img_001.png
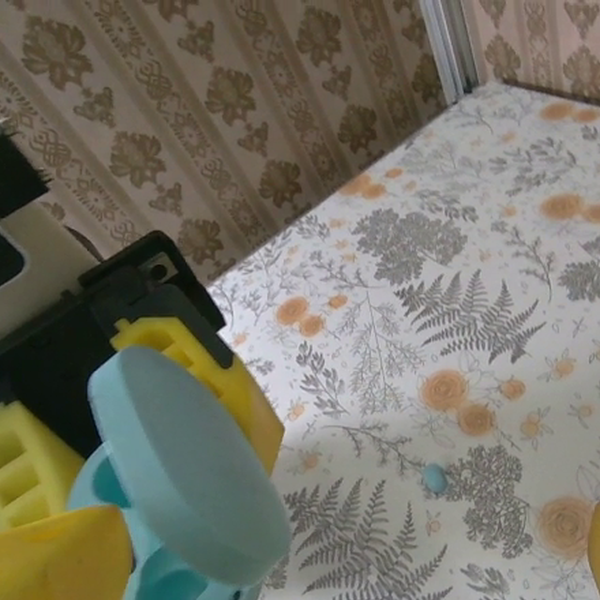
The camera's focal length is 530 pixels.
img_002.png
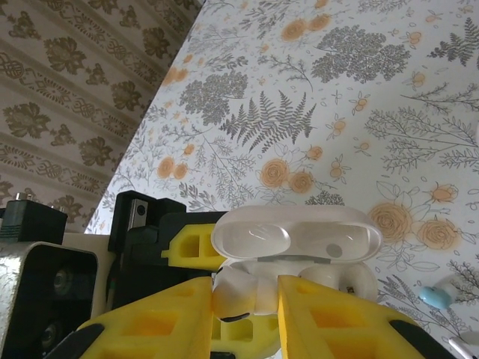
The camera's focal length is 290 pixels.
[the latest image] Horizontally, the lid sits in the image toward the right.
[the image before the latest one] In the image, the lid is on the left.
